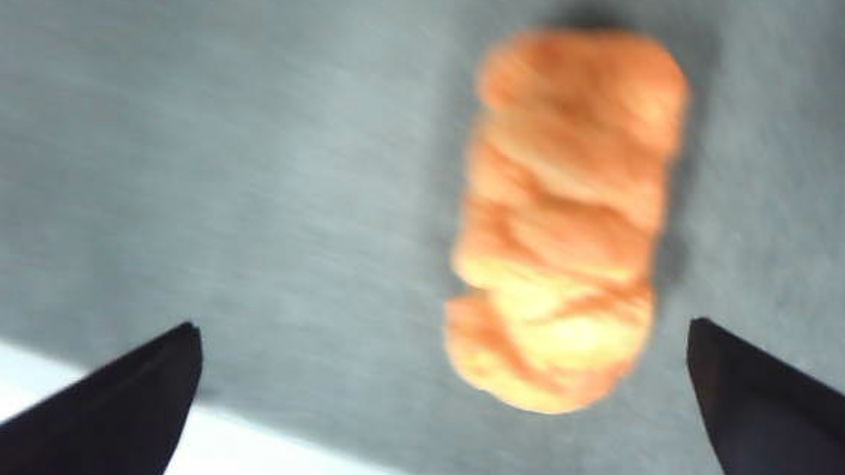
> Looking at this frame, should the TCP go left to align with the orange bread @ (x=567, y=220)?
no
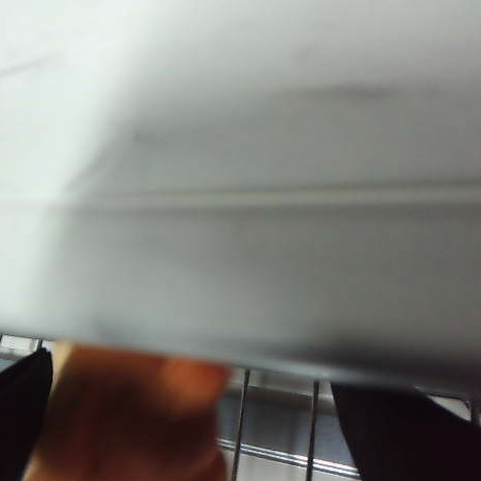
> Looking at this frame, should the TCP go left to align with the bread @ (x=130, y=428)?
yes
